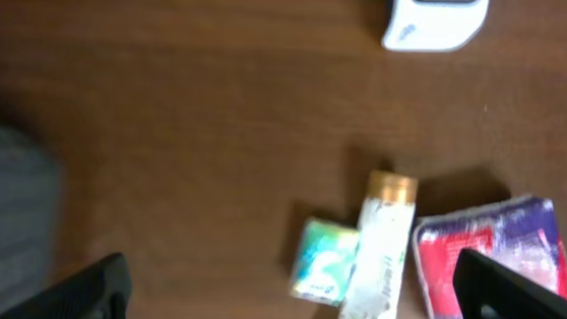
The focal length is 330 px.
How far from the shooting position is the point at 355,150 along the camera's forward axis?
14.49 inches

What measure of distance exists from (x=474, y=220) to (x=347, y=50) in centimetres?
22.4

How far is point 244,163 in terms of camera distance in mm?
368

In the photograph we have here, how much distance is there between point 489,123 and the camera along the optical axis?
14.53 inches

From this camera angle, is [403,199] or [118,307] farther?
[403,199]

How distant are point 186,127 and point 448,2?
0.297 meters

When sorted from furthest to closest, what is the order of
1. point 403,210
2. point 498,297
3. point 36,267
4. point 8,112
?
point 8,112, point 36,267, point 403,210, point 498,297

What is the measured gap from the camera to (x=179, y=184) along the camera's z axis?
0.366 metres

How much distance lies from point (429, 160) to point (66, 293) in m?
0.365

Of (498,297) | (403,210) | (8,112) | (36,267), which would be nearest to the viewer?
(498,297)

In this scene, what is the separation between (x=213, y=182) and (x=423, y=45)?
0.913 feet

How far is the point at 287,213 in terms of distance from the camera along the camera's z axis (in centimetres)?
36.6

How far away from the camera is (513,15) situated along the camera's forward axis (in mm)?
373

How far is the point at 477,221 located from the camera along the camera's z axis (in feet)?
1.018

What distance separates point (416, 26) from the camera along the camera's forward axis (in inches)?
12.66

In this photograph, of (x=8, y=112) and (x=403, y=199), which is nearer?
(x=403, y=199)

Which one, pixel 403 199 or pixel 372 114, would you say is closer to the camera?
pixel 403 199

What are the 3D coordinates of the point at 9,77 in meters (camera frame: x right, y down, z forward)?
(-0.303, -0.091, 0.371)

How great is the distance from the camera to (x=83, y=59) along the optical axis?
0.372 meters

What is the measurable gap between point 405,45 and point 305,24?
0.116m

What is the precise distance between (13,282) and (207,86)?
26.1cm

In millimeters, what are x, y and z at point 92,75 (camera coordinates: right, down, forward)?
(-212, -94, 371)

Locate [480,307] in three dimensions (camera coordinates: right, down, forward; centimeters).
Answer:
(5.0, 3.7, 8.1)
